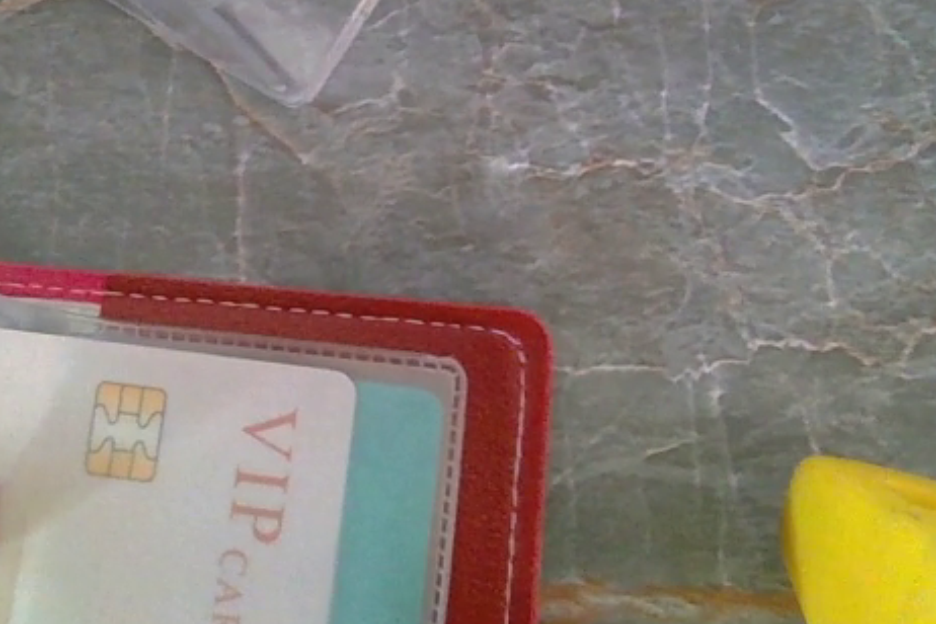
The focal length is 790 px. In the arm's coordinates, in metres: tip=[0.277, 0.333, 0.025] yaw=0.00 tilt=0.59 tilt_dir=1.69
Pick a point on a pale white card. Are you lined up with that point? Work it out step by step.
Pale white card: pixel (169, 483)
Spot straight below the gripper: (390, 495)
Error right in the picture ~ -0.026 m
Error up in the picture ~ 0.001 m
Picture right, in the arm's axes = (cos(yaw), sin(yaw)) = (cos(0.00), sin(0.00)) = (1.000, 0.000)
Picture up, in the arm's axes = (-sin(yaw), cos(yaw)) = (0.000, 1.000)
Move = error right * picture right + error up * picture up = -0.026 * (1.000, 0.000) + 0.001 * (0.000, 1.000) = (-0.026, 0.001) m
Goal = tip + move = (0.277, 0.333) + (-0.026, 0.001) = (0.251, 0.334) m
Length of the move = sqrt((-0.026)**2 + 0.001**2) = 0.026 m
Lined up (within 0.02 m)? 0.026 >= 0.02, so no
